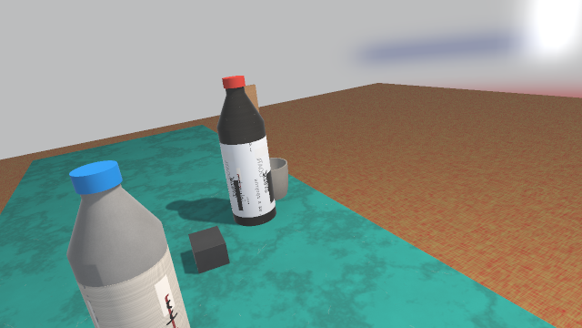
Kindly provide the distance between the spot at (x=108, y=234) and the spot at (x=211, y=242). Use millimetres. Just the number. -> 194
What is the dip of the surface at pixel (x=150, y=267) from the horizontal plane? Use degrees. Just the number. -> 89
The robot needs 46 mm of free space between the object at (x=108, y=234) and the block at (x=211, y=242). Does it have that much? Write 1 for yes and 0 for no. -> 1
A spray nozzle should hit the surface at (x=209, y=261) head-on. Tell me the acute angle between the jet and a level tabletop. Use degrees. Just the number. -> 0
